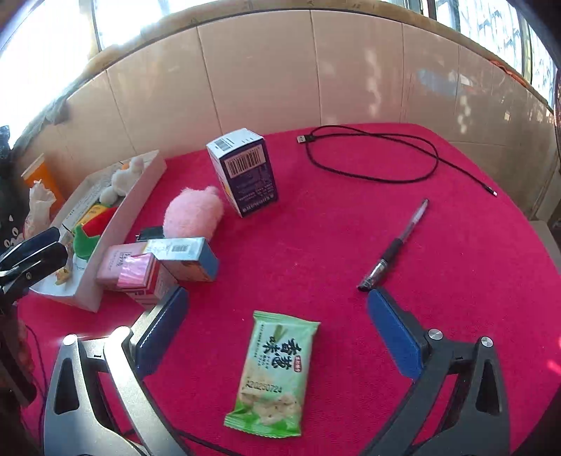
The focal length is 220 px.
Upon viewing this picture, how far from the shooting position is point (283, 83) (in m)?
0.328

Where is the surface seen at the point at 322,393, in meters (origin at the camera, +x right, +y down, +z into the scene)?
(0.030, 0.111, 0.114)

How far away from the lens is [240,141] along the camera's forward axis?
19.5cm

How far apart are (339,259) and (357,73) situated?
1.200 feet

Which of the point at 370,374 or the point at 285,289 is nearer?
the point at 370,374

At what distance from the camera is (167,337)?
0.259ft

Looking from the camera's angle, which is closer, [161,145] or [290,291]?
[290,291]

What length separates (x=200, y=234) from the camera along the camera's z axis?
0.194 m

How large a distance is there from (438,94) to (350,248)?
492 mm

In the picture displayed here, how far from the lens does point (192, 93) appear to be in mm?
315

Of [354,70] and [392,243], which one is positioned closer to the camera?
[392,243]

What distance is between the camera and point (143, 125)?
1.099 ft

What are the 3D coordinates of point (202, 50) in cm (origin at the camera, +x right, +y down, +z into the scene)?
(-12.9, -30.8, 26.0)

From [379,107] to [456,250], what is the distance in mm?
349

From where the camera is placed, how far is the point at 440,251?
6.69 inches

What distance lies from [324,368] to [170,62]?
47.0cm

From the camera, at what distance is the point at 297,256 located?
196 millimetres

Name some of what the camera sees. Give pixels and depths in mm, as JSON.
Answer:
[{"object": "green snack packet", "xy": [271, 377], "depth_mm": 117}]
